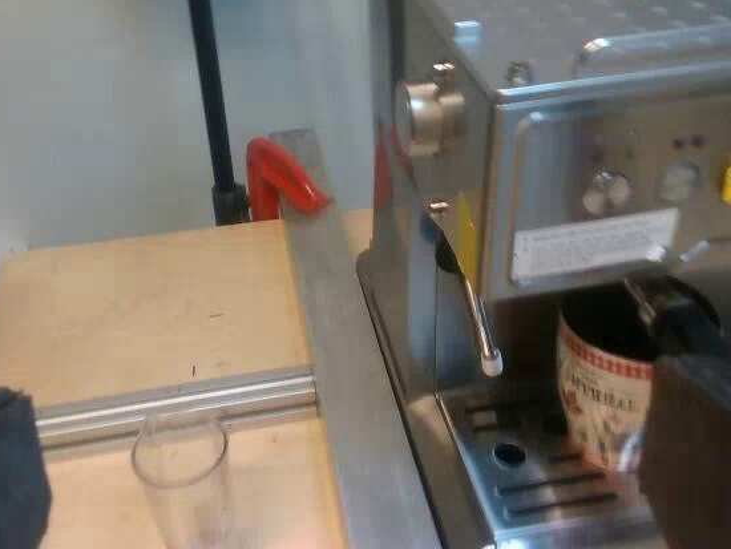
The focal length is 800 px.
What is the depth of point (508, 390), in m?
0.527
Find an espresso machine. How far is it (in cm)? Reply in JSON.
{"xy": [572, 85], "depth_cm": 29.3}
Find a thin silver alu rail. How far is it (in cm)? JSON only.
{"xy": [253, 394], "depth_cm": 58.4}
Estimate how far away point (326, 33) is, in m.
1.242
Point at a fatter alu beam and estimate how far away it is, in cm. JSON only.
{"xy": [324, 297], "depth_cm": 62.8}
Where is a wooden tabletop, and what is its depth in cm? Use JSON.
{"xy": [132, 311], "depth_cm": 70.7}
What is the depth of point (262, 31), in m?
1.225
